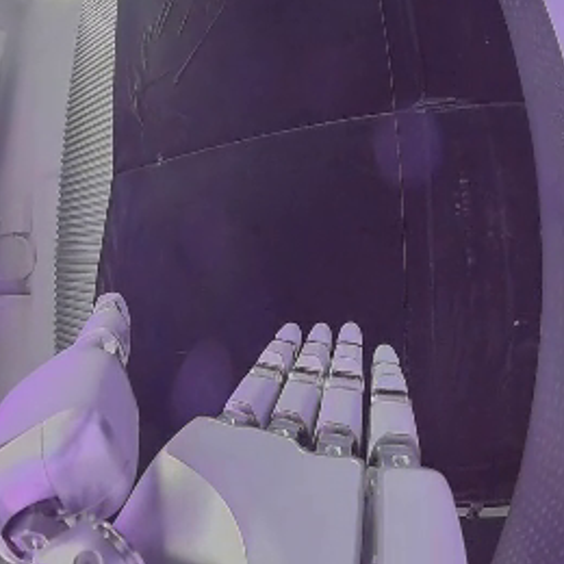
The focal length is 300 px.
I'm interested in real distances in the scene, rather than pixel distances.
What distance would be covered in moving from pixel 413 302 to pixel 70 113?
4.961 ft

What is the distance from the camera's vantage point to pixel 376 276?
0.671 m

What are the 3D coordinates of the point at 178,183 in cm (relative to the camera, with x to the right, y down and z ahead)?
(-30.9, -24.4, 84.0)

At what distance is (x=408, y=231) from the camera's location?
2.161 feet

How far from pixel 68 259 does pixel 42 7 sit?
52.72 inches

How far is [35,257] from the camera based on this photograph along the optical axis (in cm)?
105.8

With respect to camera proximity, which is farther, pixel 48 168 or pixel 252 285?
pixel 48 168

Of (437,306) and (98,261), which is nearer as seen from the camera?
(437,306)

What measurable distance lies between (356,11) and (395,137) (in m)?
0.305

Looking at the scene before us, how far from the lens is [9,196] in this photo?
1.032 meters

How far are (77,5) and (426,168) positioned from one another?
1.862m

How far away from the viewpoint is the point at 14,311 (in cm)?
107.0

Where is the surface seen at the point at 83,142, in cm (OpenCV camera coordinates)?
(-84.1, -48.9, 101.4)

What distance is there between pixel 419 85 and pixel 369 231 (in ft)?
1.029

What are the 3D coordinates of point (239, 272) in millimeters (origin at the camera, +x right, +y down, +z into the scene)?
(-111, -21, 773)

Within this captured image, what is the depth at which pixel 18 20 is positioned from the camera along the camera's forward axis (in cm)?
94.6

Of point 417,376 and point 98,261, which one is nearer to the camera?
point 417,376

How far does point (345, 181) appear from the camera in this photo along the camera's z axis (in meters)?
0.695

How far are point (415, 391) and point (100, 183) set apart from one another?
3.811ft

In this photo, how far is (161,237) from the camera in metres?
0.860

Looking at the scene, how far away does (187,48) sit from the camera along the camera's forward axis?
32.84 inches
